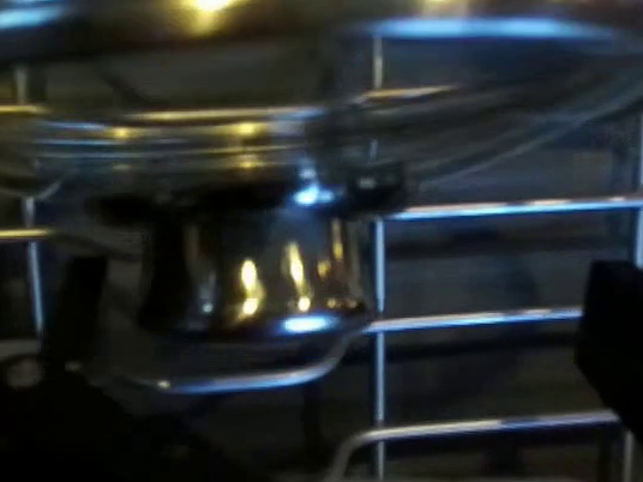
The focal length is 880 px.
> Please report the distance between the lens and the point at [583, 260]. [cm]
27.1
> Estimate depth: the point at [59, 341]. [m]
0.123
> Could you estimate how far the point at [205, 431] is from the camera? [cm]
25.2
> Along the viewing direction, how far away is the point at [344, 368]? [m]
0.257
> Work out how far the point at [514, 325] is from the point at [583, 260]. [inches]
1.1
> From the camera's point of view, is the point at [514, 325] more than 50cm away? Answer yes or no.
No.
